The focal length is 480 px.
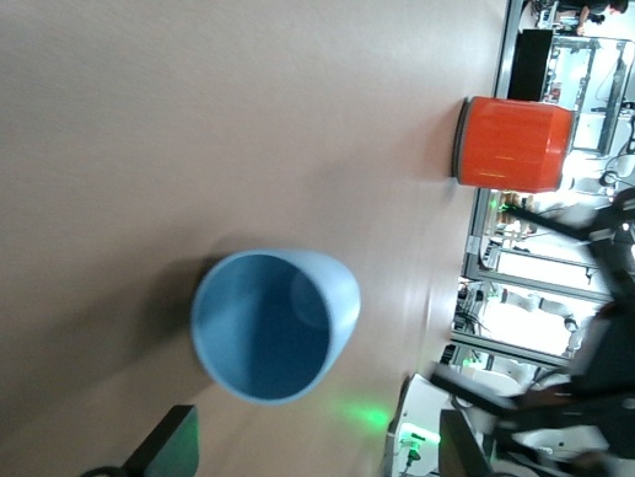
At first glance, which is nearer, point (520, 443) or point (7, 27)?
point (7, 27)

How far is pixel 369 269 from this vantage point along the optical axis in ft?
1.76

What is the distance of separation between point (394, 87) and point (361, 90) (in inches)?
4.11

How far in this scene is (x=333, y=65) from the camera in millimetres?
356

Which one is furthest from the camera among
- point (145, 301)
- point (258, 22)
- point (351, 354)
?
point (351, 354)

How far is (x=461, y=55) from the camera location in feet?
2.67

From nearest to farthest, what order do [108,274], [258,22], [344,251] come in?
[108,274] < [258,22] < [344,251]

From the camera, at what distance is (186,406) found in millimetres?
149

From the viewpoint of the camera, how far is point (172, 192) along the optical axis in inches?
8.72

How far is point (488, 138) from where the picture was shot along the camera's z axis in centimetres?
91.5

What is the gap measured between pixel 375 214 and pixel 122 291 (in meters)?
0.35

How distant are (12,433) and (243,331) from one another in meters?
0.13

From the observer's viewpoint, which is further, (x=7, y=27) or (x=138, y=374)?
(x=138, y=374)

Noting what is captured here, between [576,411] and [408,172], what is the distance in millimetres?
409

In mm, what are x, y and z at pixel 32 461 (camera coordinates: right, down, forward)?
(-104, 82, 176)

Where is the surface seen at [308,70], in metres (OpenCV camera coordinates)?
(-0.005, -0.111, 0.321)

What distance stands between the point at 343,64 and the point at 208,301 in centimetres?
22.1

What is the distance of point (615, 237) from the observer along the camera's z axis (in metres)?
0.27

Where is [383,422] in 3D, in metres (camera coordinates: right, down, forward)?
(0.111, 0.306, 0.773)

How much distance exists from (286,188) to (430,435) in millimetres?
723

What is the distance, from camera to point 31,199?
16.1cm

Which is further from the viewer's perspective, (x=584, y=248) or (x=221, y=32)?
(x=584, y=248)

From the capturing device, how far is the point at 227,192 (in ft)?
0.86
